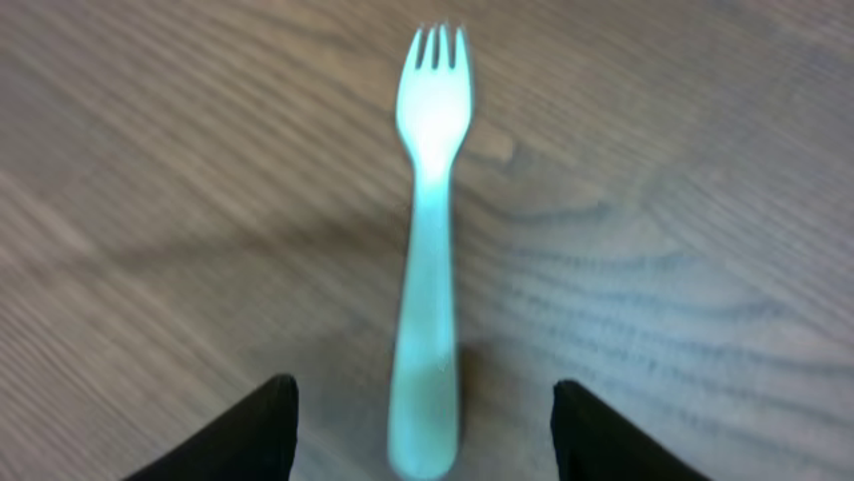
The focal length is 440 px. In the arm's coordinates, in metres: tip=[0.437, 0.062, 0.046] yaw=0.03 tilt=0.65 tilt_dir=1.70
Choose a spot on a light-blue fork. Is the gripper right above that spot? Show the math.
Light-blue fork: pixel (434, 94)
Where the gripper would land: (436, 371)
Gap right in the image ≈ -0.001 m
Gap up in the image ≈ 0.100 m
Image right, in the arm's axes = (cos(yaw), sin(yaw)) = (cos(0.03), sin(0.03)) = (1.000, 0.030)
Image up, in the arm's axes = (-sin(yaw), cos(yaw)) = (-0.030, 1.000)
Move = gap right · image right + gap up · image up = -0.001 · (1.000, 0.030) + 0.100 · (-0.030, 1.000) = (-0.004, 0.100) m
New position = tip + move = (0.437, 0.062) + (-0.004, 0.100) = (0.433, 0.162) m
Length of the move = √((-0.004)² + 0.100²) = 0.100 m
Lined up (within 0.02 m)? 0.100 ≥ 0.02, so no
